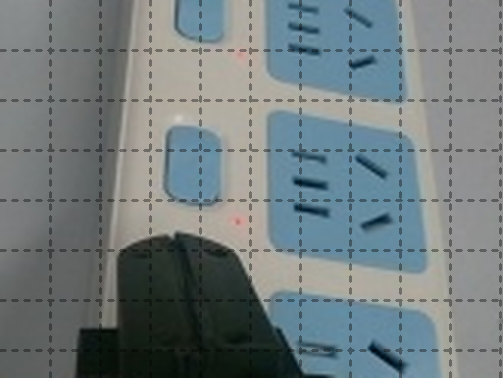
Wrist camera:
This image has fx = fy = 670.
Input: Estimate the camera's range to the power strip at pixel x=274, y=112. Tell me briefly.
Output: Maybe 151mm.
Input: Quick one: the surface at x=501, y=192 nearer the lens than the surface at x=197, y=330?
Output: no
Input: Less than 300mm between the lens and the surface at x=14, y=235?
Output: yes
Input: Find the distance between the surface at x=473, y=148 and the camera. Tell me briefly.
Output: Maybe 210mm.
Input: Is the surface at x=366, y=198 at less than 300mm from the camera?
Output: yes
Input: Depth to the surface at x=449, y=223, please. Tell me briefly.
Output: 194mm or so.
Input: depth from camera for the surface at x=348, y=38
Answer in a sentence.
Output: Its depth is about 169mm.
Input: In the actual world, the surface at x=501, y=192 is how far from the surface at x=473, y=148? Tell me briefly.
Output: Around 15mm, point to point.
